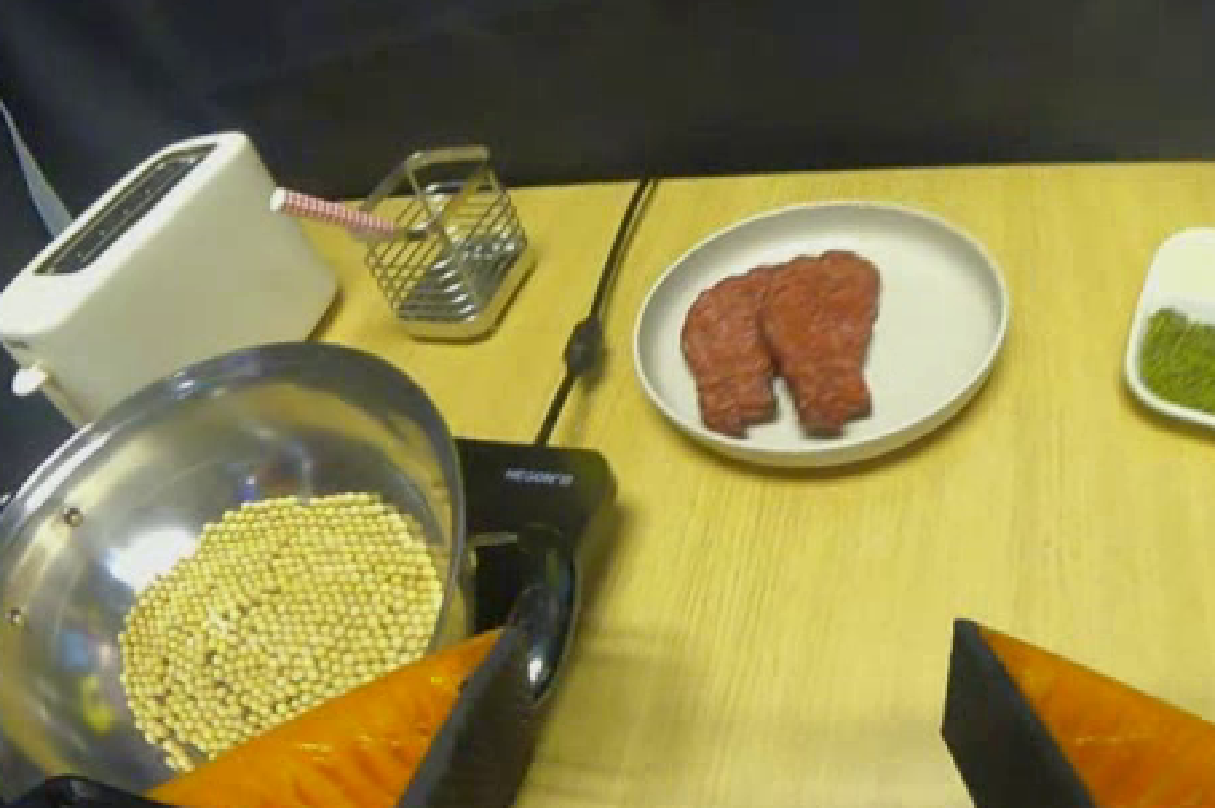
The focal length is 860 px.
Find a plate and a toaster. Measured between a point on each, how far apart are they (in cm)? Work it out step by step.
Plate: at (938, 314), depth ≈ 47.3 cm
Toaster: at (177, 279), depth ≈ 46.2 cm
Offset across the image ≈ 46.8 cm
Depth offset = 47.3 - 46.2 = 1.1 cm
Total distance = sqrt(offset across the image^2 + depth offset^2) = sqrt(46.8^2 + 1.1^2) = 46.8 cm
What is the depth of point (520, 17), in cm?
60.6
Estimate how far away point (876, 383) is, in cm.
44.4
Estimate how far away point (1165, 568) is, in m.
0.318
